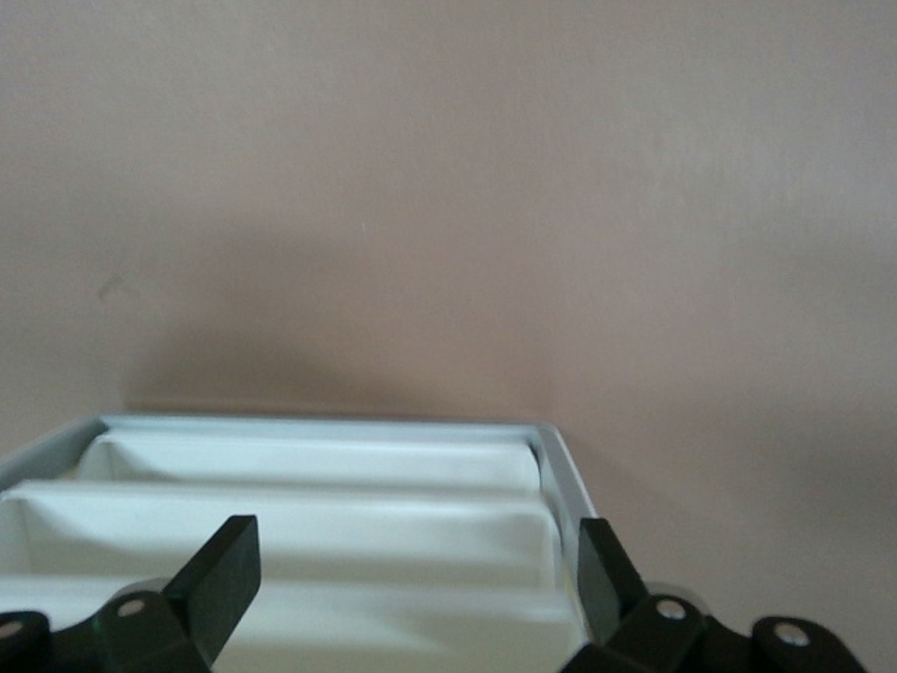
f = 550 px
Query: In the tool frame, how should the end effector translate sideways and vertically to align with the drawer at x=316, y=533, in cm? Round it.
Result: left by 5 centimeters, then down by 3 centimeters
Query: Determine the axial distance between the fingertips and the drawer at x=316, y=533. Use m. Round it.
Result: ~0.08 meters
